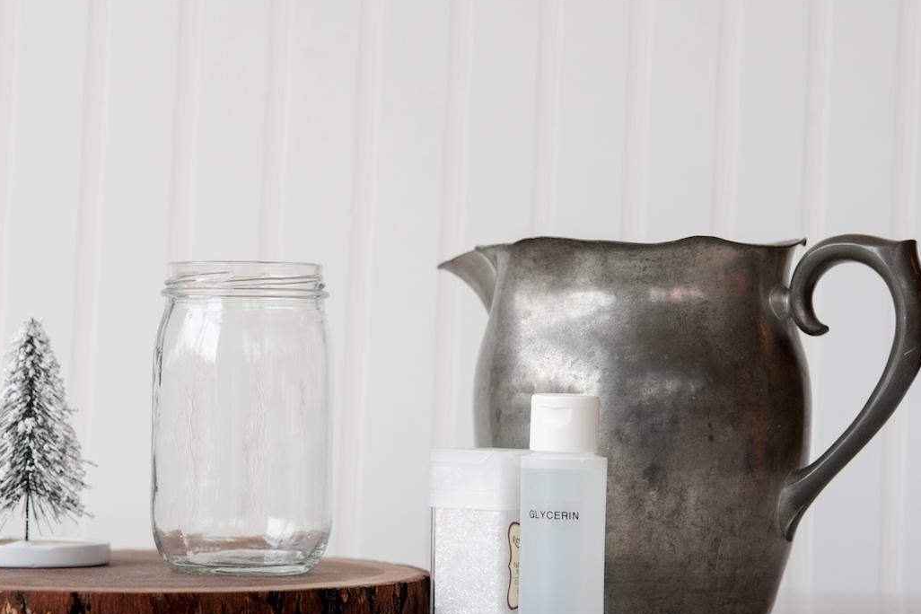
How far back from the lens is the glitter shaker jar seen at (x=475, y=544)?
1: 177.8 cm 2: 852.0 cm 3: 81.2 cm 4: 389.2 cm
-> 3: 81.2 cm
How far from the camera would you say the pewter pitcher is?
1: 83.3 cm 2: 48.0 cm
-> 1: 83.3 cm
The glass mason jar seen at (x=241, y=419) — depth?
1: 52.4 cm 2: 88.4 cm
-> 2: 88.4 cm
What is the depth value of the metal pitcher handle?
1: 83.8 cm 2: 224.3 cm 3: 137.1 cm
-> 1: 83.8 cm
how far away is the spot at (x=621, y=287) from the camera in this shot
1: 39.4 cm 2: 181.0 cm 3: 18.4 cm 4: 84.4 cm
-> 4: 84.4 cm
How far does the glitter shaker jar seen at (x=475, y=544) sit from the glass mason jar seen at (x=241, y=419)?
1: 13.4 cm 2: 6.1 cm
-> 1: 13.4 cm
